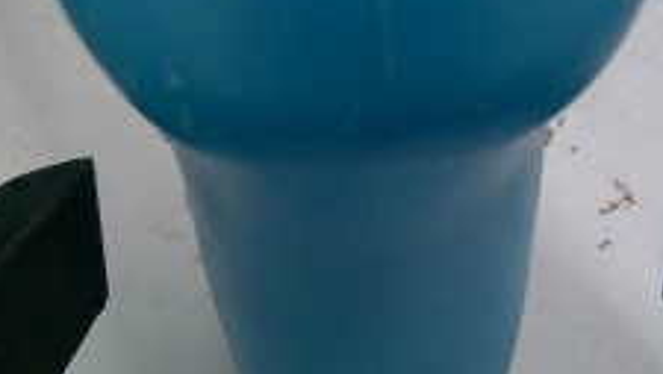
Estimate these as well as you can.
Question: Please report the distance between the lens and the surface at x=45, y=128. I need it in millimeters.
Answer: Its depth is about 247 mm.

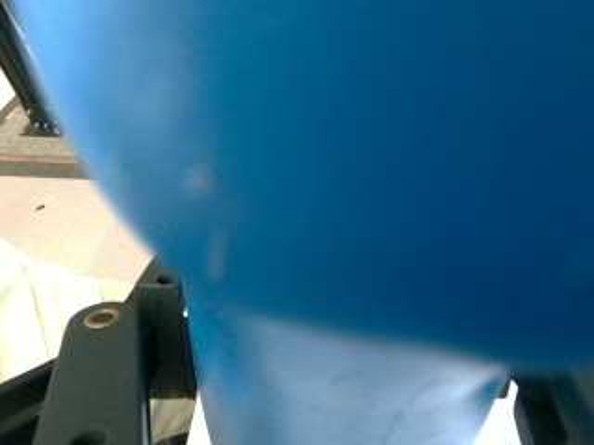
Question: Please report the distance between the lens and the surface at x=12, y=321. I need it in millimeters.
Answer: Its depth is about 318 mm.

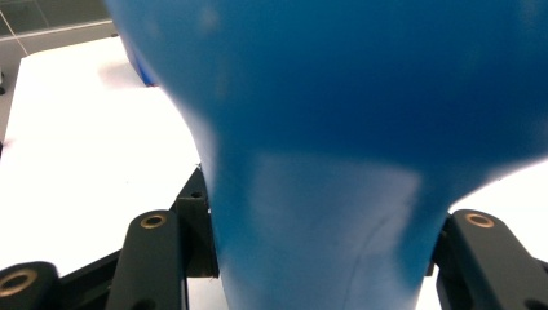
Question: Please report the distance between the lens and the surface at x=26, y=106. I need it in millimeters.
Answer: Its depth is about 310 mm.

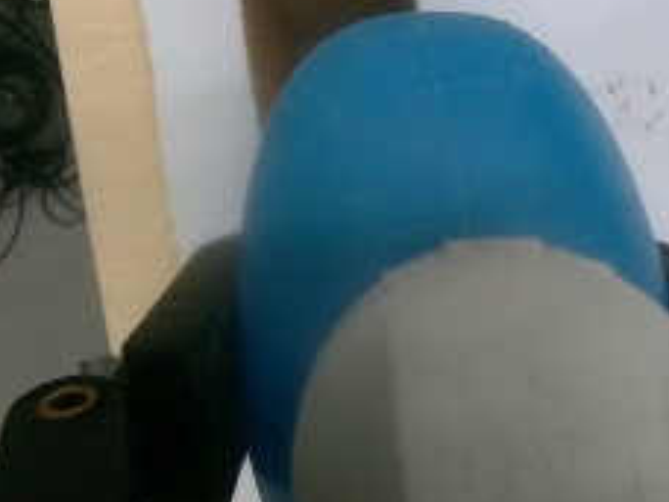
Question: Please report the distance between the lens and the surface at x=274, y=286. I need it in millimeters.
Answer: Its depth is about 79 mm.

